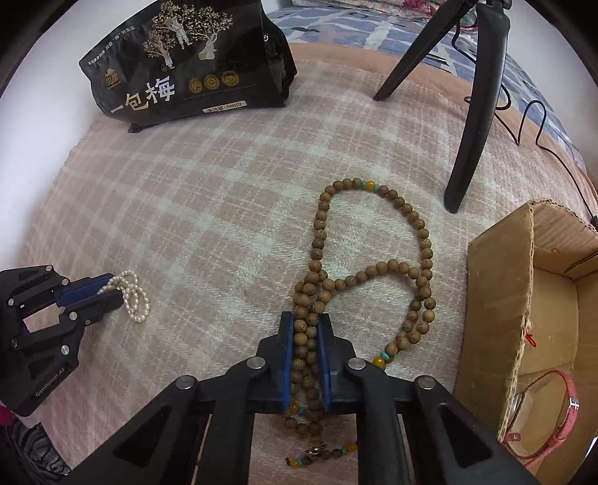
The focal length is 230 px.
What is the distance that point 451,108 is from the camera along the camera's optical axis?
16.7cm

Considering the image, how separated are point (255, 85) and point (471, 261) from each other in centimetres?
20.9

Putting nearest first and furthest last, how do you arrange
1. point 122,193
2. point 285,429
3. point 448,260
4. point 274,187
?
1. point 285,429
2. point 448,260
3. point 274,187
4. point 122,193

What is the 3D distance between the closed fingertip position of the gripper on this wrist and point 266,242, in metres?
0.051

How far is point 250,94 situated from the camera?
0.529 ft

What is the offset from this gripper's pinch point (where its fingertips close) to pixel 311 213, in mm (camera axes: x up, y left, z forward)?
(64, -5, 8)

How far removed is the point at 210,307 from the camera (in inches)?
4.93

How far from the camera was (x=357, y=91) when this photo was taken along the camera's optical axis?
0.179 m

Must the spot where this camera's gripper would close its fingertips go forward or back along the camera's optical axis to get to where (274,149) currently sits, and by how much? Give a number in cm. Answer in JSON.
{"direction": "forward", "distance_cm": 2.9}

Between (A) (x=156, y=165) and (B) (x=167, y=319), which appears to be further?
(A) (x=156, y=165)

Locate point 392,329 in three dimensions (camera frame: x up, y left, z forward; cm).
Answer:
(-3.8, -4.9, 11.2)

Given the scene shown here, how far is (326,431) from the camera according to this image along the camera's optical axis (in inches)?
3.80

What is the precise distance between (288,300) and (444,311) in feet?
0.296

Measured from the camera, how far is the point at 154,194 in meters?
0.159

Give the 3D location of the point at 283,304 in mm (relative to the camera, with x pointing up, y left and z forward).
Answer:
(-25, 9, 122)

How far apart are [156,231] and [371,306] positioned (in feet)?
0.511

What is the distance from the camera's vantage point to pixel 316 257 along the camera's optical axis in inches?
4.95

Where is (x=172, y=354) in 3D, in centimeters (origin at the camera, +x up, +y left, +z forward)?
(-5.9, 8.0, 11.8)

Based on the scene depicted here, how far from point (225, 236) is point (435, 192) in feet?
0.478

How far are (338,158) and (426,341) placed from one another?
0.131 metres

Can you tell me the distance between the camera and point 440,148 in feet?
0.490

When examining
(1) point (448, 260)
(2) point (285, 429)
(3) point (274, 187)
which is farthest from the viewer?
(3) point (274, 187)

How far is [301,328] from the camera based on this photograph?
0.371ft

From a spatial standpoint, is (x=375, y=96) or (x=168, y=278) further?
(x=375, y=96)

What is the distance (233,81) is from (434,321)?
0.231 metres

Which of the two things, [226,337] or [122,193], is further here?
[122,193]

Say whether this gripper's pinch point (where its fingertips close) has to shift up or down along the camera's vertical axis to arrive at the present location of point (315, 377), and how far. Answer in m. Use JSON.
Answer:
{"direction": "down", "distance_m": 0.025}
